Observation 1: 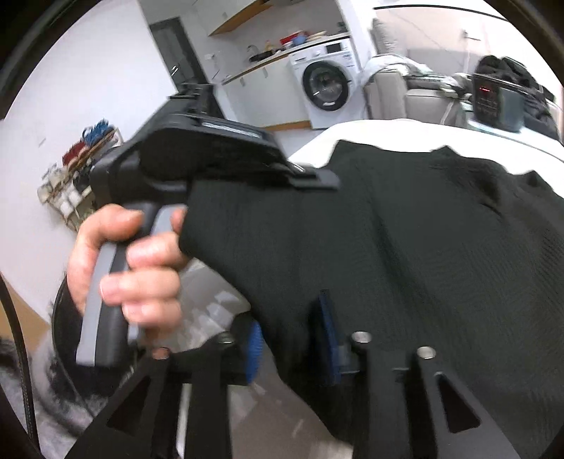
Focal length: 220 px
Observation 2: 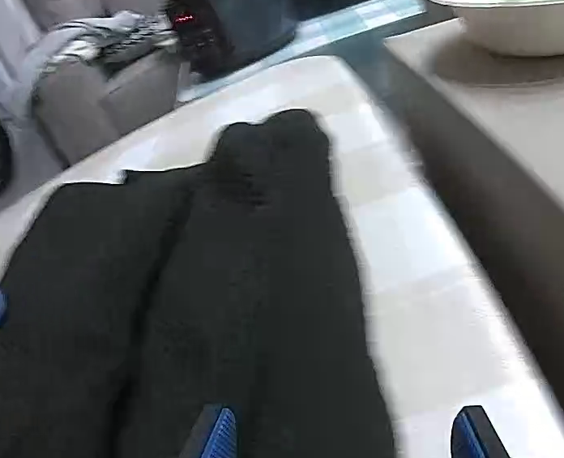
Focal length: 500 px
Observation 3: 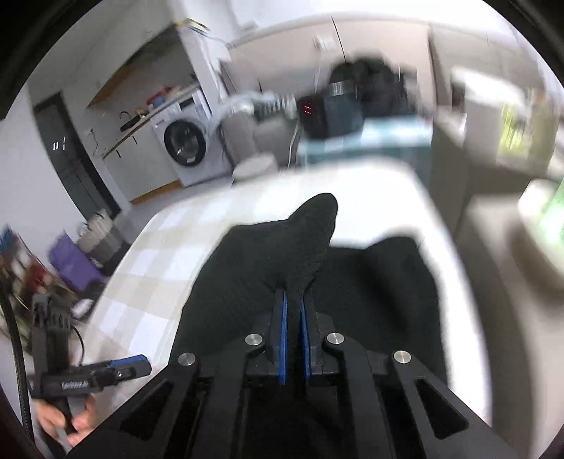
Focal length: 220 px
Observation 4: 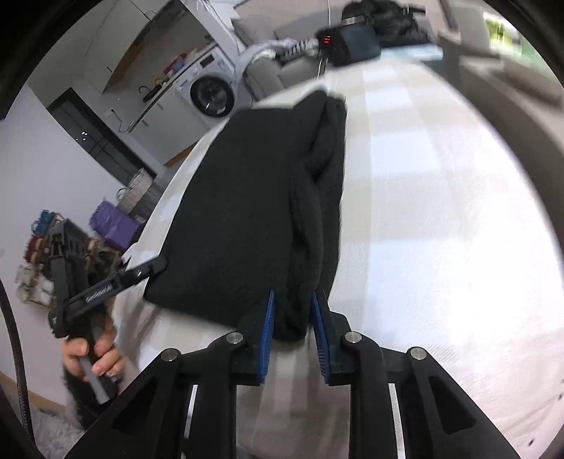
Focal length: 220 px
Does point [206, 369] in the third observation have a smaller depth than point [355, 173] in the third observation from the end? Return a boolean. True
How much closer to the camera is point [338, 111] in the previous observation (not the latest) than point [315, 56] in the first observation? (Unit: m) 0.73
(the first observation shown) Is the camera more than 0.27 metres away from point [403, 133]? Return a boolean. True
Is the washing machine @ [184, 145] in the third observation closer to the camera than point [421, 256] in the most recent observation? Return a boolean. False
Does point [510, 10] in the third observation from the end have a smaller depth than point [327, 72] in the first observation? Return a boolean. True
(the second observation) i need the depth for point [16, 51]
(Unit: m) 1.85
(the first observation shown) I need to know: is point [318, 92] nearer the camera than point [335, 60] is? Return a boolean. False
